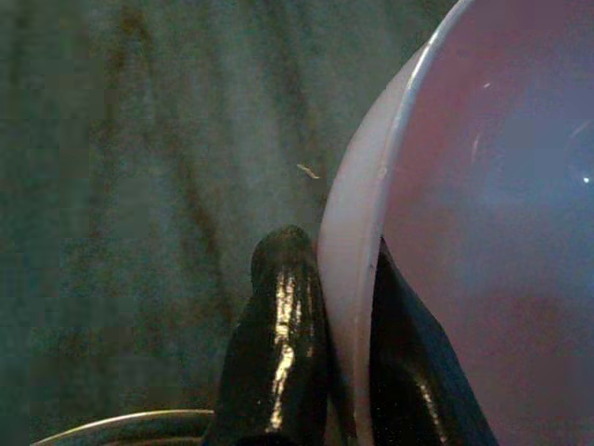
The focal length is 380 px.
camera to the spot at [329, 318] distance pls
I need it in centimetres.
6.8 centimetres
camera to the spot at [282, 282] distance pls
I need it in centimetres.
6.8 centimetres
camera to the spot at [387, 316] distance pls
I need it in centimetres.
6.3 centimetres
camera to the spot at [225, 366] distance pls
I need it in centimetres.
6.1 centimetres
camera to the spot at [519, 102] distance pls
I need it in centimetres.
11.4 centimetres
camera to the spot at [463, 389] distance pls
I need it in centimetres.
5.8 centimetres
